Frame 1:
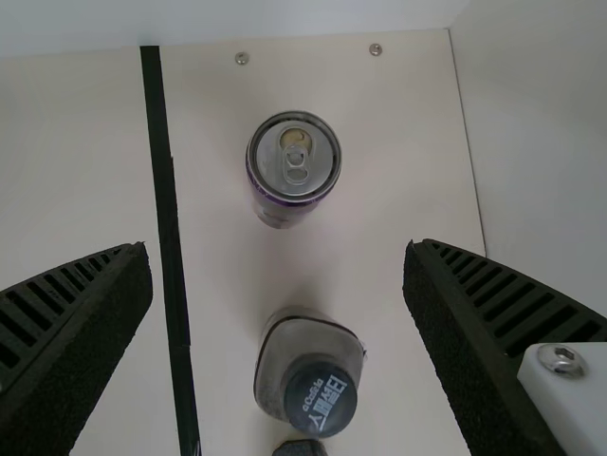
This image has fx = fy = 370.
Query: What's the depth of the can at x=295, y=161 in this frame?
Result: Approx. 21.6 centimeters
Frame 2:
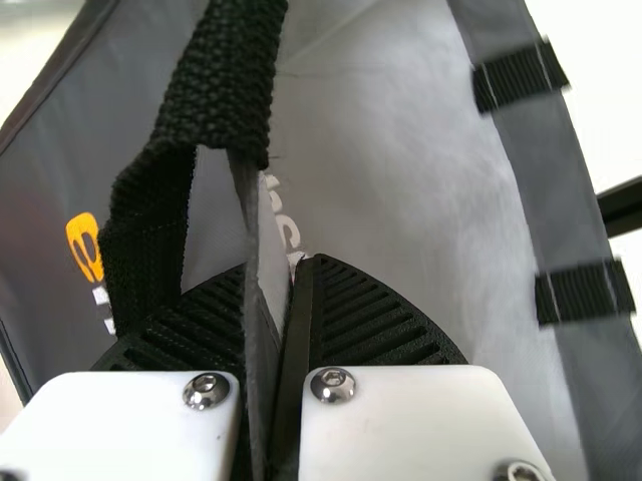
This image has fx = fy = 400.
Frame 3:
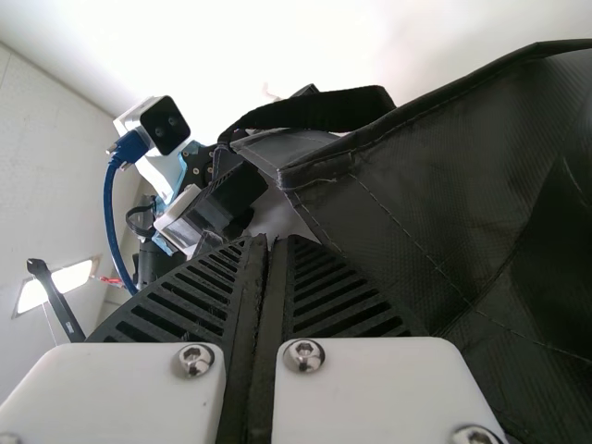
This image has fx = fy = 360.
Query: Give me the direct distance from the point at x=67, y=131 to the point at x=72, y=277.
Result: Approx. 112.8 centimeters
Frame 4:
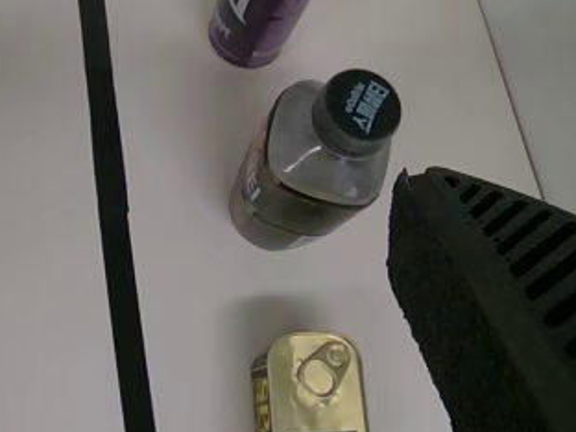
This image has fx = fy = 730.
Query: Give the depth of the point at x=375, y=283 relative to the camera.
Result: Approx. 50.4 centimeters
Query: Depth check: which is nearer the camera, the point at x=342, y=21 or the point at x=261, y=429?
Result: The point at x=261, y=429
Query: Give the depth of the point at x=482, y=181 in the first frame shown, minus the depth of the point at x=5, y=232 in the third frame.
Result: -183.3 centimeters
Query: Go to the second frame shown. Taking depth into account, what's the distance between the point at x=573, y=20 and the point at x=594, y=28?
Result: Approx. 1.8 centimeters
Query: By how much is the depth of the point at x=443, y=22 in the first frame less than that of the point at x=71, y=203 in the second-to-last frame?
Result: 234.3 centimeters
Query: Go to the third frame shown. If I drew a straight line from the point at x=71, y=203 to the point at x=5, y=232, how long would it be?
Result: Approx. 56.7 centimeters
